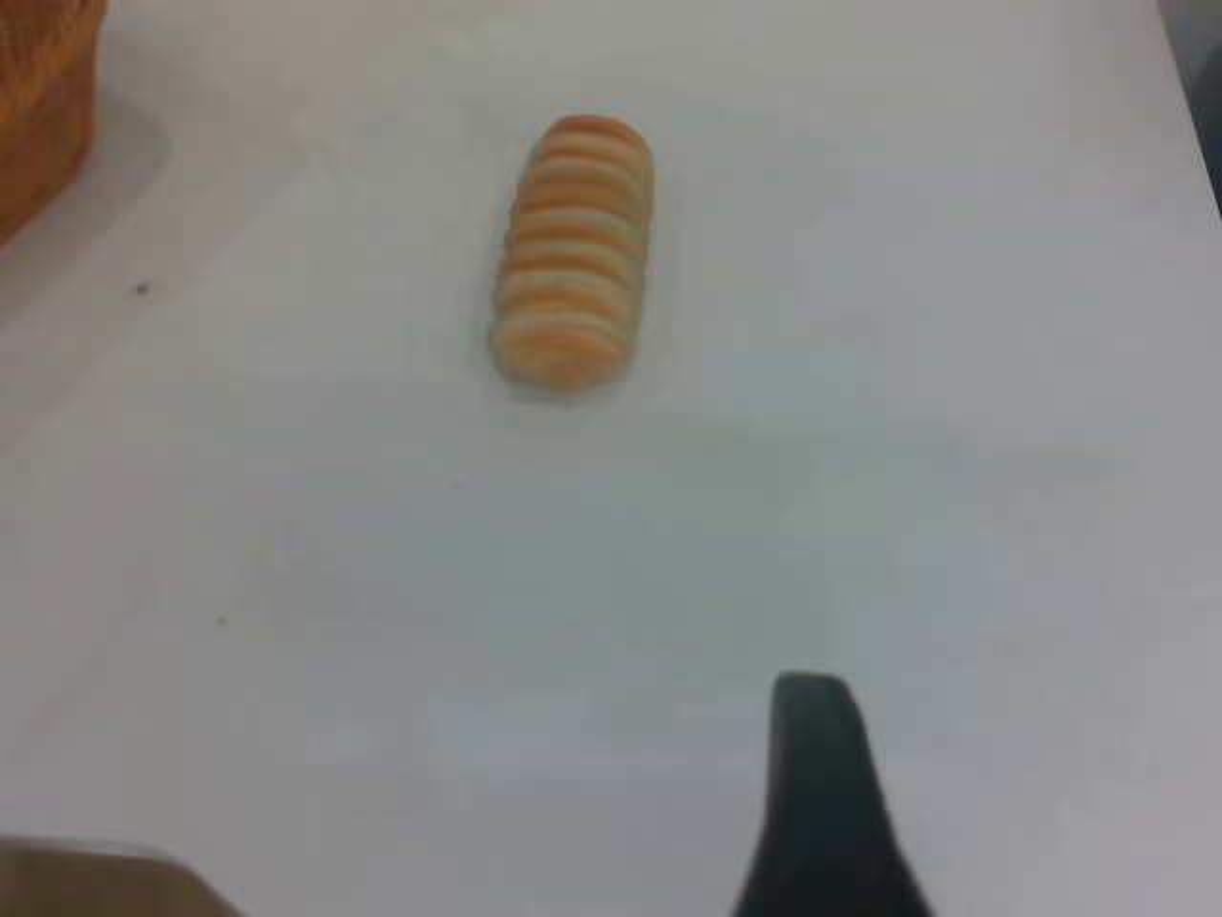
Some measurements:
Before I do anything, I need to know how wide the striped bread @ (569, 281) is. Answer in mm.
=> 63 mm
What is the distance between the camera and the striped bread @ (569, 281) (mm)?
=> 488 mm
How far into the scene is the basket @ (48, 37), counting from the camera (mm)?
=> 464 mm
